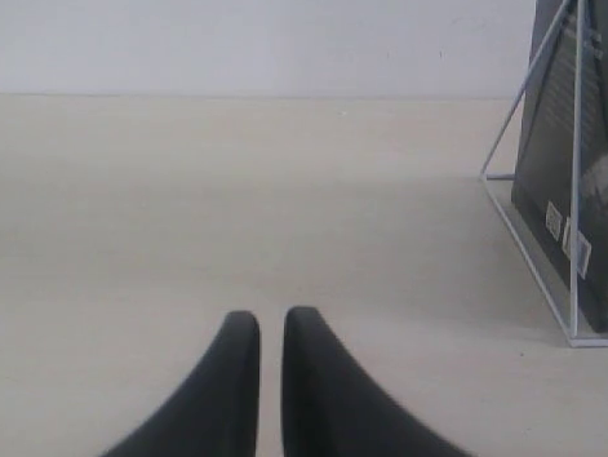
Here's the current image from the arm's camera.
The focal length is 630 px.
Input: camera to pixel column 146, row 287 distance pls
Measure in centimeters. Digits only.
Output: 42.8
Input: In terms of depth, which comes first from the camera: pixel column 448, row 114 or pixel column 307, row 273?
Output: pixel column 307, row 273
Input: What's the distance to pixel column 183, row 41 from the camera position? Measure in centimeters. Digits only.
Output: 65.9
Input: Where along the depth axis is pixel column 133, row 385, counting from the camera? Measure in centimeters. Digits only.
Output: 35.7
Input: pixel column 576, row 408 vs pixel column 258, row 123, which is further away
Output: pixel column 258, row 123
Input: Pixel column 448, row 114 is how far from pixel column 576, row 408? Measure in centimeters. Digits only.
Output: 36.7
